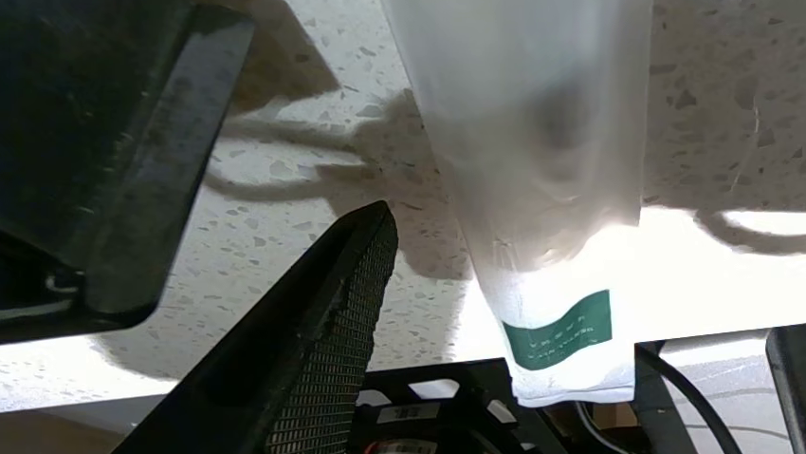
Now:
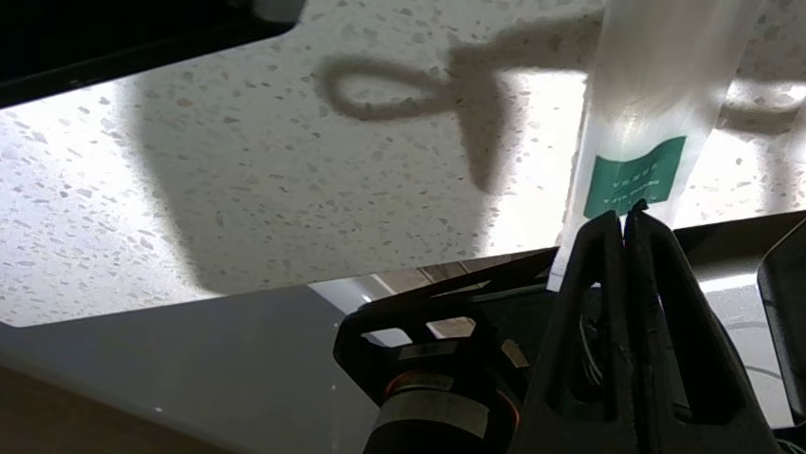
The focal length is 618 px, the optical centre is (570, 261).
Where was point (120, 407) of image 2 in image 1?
[96, 425]
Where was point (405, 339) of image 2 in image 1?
[384, 400]
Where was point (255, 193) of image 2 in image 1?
[190, 311]
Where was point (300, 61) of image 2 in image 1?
[222, 195]
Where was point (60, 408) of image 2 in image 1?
[31, 430]
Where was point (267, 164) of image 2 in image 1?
[200, 288]
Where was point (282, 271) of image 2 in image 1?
hidden
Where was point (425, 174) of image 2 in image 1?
[388, 294]
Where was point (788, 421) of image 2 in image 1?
out of view
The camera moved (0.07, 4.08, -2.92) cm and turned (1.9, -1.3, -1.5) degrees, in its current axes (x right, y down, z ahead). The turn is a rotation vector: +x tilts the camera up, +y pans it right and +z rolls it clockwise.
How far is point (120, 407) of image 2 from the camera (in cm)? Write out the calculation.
Same point in image 1: (96, 425)
Lens distortion: small
Corrected for the turn = (96, 425) rotated by (-1.9, 1.3, 1.5) degrees = (109, 432)
Parallax in y = 432 - 407 = 25 px
Pixels from centre = 432 - 261 = 171 px
Depth = (focal length * move down - pixels from centre * move ahead) / parallax = (618 * 4.08 - 171 * (-2.92)) / 25 = (2521.44 - (-499.32)) / 25 = 3020.76 / 25 = 120.8 cm
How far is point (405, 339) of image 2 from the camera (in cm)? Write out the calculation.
Same point in image 1: (384, 400)
Lens distortion: small
Corrected for the turn = (384, 400) rotated by (-1.9, 1.3, 1.5) degrees = (394, 416)
Parallax in y = 416 - 339 = 77 px
Pixels from centre = 416 - 261 = 155 px
Depth = (focal length * move down - pixels from centre * move ahead) / parallax = (618 * 4.08 - 155 * (-2.92)) / 77 = (2521.44 - (-452.6)) / 77 = 2974.04 / 77 = 38.6 cm
